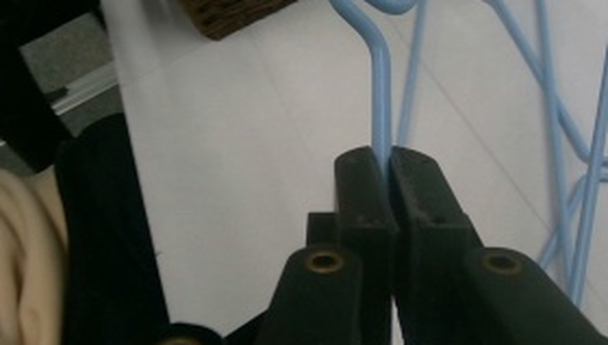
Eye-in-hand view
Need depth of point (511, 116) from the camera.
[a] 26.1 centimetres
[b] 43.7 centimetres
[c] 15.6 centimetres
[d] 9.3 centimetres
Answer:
[a] 26.1 centimetres
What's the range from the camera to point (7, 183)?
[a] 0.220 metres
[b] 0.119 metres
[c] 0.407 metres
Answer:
[c] 0.407 metres
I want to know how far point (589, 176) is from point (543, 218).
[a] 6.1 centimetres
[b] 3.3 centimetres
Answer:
[b] 3.3 centimetres
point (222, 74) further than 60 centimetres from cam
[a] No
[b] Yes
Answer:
[a] No
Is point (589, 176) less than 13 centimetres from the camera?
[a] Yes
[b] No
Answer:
[b] No
